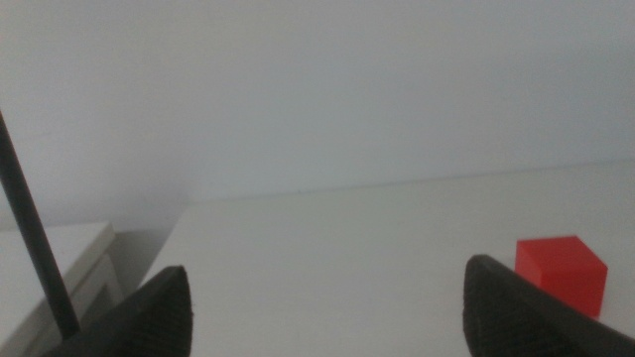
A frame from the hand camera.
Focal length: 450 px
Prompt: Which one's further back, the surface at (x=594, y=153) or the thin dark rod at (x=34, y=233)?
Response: Looks like the surface at (x=594, y=153).

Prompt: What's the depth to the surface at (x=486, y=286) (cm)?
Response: 10.3 cm.

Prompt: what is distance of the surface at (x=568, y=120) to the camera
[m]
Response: The surface at (x=568, y=120) sits about 0.623 m away.

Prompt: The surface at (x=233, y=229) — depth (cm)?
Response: That's 60.3 cm.

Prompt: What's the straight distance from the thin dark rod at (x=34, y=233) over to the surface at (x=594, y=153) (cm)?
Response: Around 70.3 cm, point to point.

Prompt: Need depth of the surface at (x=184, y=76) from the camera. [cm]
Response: Roughly 60.1 cm from the viewpoint.

